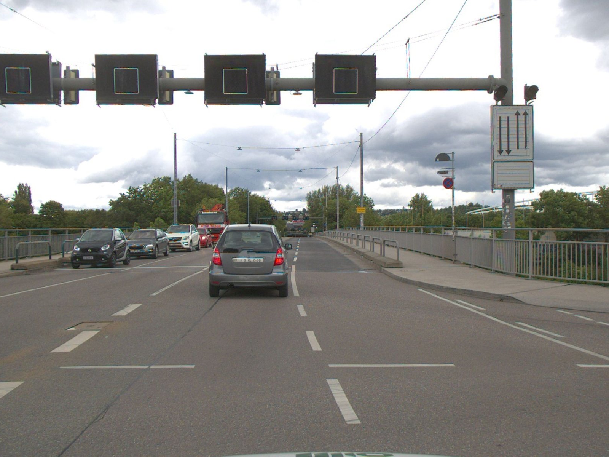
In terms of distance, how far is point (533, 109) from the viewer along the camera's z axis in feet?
59.8

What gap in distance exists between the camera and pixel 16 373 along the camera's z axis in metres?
6.81

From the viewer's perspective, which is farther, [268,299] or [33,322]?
[268,299]

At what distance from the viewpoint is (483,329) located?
981 cm

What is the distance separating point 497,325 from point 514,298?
3.51 meters

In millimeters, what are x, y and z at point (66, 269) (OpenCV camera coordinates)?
(-9405, 1542, 24419)

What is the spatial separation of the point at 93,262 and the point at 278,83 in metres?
11.1

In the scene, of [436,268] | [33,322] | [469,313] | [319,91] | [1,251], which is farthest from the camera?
[1,251]

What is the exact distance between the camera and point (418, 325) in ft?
33.5

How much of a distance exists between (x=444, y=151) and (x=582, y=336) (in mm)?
14704

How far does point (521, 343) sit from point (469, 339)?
729mm

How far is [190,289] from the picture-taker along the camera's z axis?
1542cm

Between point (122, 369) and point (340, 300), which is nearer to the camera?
point (122, 369)

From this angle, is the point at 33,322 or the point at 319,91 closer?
the point at 33,322

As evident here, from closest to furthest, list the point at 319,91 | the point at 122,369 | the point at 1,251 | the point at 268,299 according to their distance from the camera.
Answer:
1. the point at 122,369
2. the point at 268,299
3. the point at 319,91
4. the point at 1,251

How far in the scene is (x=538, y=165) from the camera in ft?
58.6

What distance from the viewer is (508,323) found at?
10.6 meters

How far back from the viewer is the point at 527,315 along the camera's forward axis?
11.5 meters

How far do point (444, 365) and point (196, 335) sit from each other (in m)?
3.75

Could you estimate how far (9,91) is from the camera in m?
18.0

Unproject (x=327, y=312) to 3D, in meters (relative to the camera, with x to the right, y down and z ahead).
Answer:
(0.43, 1.49, 11.45)

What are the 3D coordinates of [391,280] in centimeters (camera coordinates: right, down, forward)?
(257, 147, 1818)

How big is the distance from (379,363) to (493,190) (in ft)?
40.4
